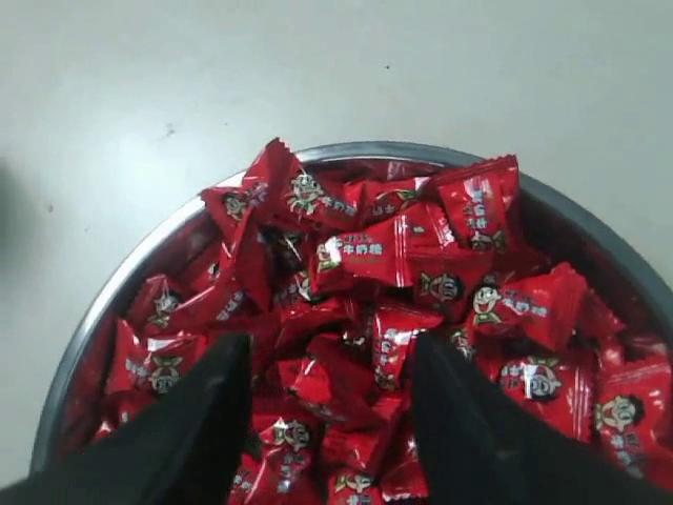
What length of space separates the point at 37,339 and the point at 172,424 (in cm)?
21.3

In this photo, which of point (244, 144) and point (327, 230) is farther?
point (244, 144)

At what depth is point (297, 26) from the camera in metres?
0.298

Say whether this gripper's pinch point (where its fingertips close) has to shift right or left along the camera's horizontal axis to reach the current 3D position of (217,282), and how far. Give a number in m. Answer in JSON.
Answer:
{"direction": "left", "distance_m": 0.046}

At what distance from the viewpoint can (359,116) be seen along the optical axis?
10.39 inches

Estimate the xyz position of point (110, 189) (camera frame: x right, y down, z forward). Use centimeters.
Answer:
(-12.0, -2.2, 27.9)

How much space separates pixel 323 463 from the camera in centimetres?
19.0

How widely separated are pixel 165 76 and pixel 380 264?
0.194 m

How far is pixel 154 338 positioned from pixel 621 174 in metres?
0.204

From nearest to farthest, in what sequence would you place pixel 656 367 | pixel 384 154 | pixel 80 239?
pixel 656 367 → pixel 384 154 → pixel 80 239

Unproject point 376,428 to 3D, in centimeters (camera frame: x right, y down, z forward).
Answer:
(1.4, 6.7, 17.7)

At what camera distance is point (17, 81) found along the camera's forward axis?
1.088 ft

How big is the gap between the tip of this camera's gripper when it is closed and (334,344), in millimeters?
76

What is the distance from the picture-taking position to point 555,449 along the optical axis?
0.072 meters

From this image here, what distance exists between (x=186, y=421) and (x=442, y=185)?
14.2cm

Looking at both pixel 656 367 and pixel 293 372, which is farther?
pixel 293 372

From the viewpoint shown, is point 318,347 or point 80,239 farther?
point 80,239

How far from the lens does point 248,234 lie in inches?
7.53

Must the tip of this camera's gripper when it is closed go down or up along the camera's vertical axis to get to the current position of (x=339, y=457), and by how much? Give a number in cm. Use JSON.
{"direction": "down", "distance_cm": 4.8}

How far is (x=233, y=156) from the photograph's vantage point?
0.888ft

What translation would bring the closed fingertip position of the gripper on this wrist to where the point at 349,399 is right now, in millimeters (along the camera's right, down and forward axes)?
(6, 25, 56)

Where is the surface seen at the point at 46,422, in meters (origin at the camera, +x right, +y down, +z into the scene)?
(-0.108, 0.072, 0.196)

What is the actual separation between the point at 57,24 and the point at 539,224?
33.1 cm

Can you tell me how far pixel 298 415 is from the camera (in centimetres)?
19.4

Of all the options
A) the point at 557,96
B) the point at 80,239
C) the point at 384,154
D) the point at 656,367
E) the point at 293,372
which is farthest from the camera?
the point at 80,239

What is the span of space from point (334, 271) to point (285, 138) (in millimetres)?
103

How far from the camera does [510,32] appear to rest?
265 mm
